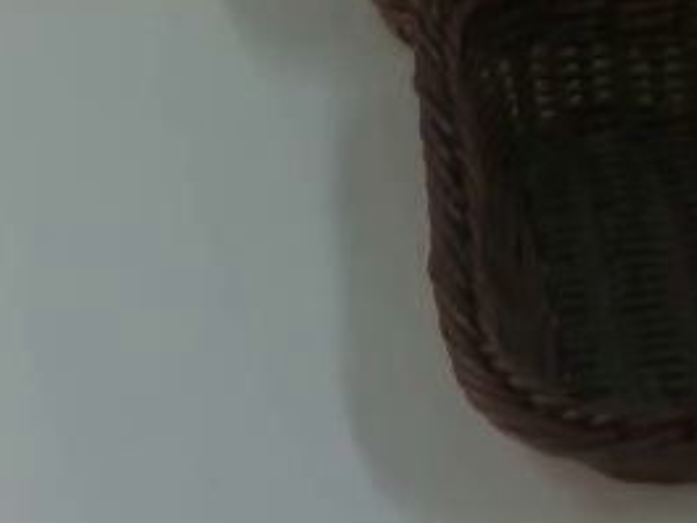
Along the camera's viewing axis, pixel (x=534, y=194) is fifty-three centimetres out.
Along the camera's viewing axis, pixel (x=386, y=511) is forty-six centimetres out.
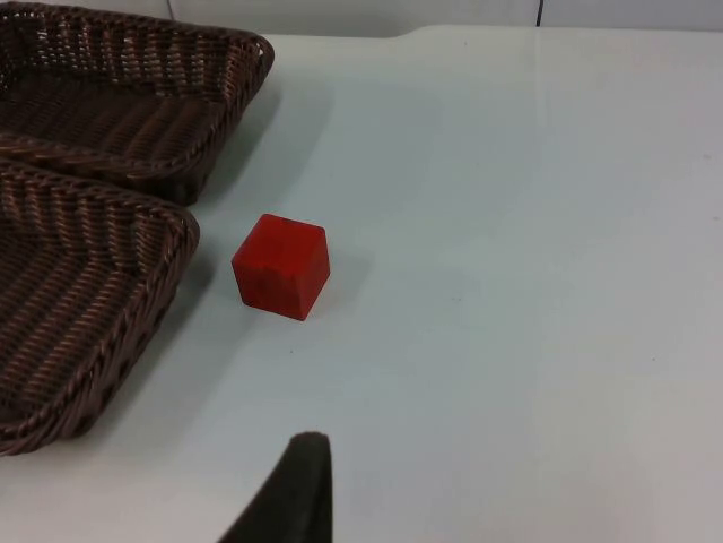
Along the camera's viewing axis, pixel (x=548, y=87) is sixty-five centimetres out.
Along the camera's viewing axis, pixel (x=511, y=62) is sixty-eight centimetres out.
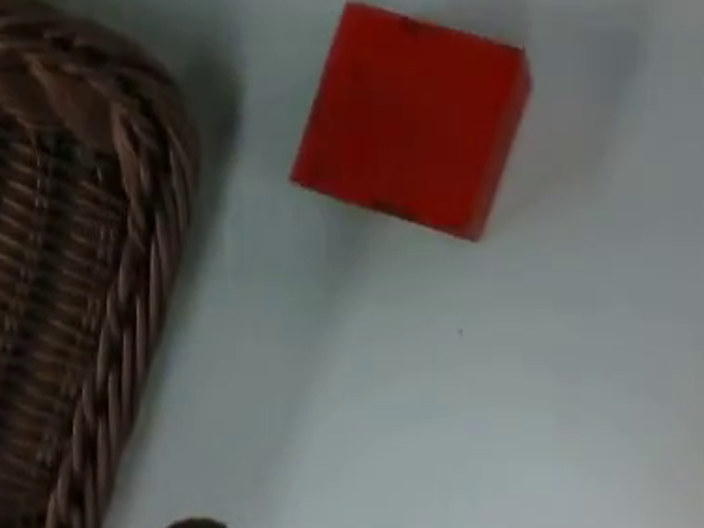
Along the camera's viewing axis, pixel (x=244, y=90) is thirty-six centimetres out.
Along the camera's viewing axis, pixel (x=364, y=103) is thirty centimetres out.
